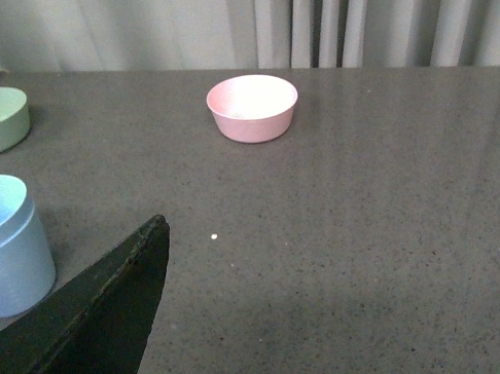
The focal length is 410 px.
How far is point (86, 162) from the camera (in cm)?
49.4
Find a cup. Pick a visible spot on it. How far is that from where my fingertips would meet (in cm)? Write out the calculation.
Where the fingertips would meet: pixel (334, 225), depth ≈ 10.0 cm
Cup: pixel (12, 261), depth ≈ 30.4 cm
Forward = object depth - fingertip depth = 30.4 - 10.0 = 20.4 cm
Right of the fingertips ≈ -22.6 cm
Down from the fingertips ≈ 7.4 cm
Straight-line distance = √(forward² + right² + down²) = √(20.4² + (-22.6)² + 7.4²) = 31.3 cm
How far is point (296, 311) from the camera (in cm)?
33.1
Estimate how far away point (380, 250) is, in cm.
38.4
